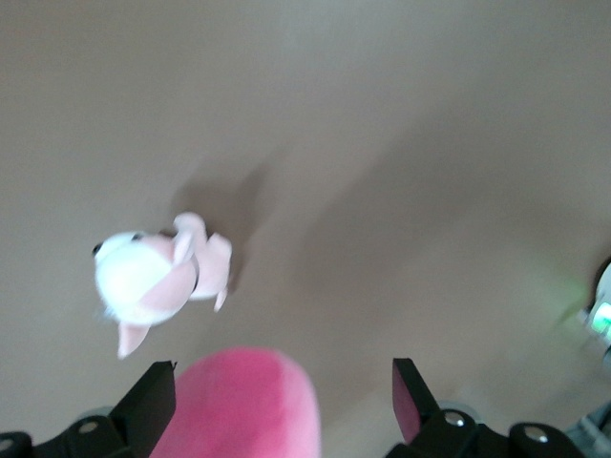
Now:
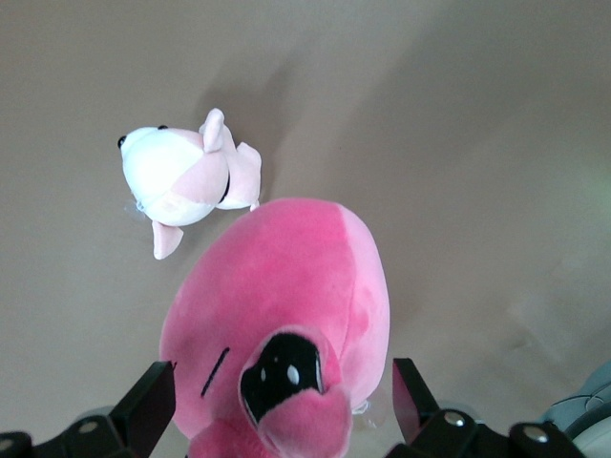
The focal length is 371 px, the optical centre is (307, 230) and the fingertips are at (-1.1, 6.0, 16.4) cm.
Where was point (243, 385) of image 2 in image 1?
out of view
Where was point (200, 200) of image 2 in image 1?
[166, 308]
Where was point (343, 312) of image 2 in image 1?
out of view
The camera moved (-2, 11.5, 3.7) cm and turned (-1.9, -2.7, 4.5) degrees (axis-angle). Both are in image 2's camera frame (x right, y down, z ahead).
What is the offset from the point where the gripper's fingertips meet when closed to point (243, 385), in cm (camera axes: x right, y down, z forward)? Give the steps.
In image 1: out of view, so can't triangulate
Depth ≈ 14.9 cm
Right of the camera = (x - centre x) · depth / focal length = (243 - 307) · 14.9 / 371 = -2.6 cm
Down from the camera = (y - centre y) · depth / focal length = (385 - 230) · 14.9 / 371 = 6.2 cm
From the fingertips = (right, down, depth) - fingertips = (-2.6, 6.2, 14.9) - (-1.1, 6.0, 16.4) = (-1.5, 0.2, -1.5) cm
If I closed now, would that point be between the fingertips? yes
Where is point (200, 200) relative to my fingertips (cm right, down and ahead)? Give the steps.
In image 1: (166, 308)
Lens distortion: small
Without the rotation = (166, 308) rotated by (1.9, 2.7, -4.5) degrees = (192, 304)
Parallax in y = 304 - 200 = 104 px
Pixels from centre = 304 - 230 = 74 px
Depth = (focal length · move down - pixels from centre · move ahead) / parallax = (371 · 11.5 - 74 · 3.7) / 104 = (4266.5 - 273.8) / 104 = 3992.7 / 104 = 38.4 cm
Right of the camera = (x - centre x) · depth / focal length = (200 - 307) · 38.4 / 371 = -11.1 cm
Down from the camera = (y - centre y) · depth / focal length = (200 - 230) · 38.4 / 371 = -3.1 cm
From the fingertips = (right, down, depth) - fingertips = (-11.1, -3.1, 38.4) - (-1.1, 6.0, 16.4) = (-10.0, -9.1, 22.0) cm
If I closed now, would that point be between the fingertips? no
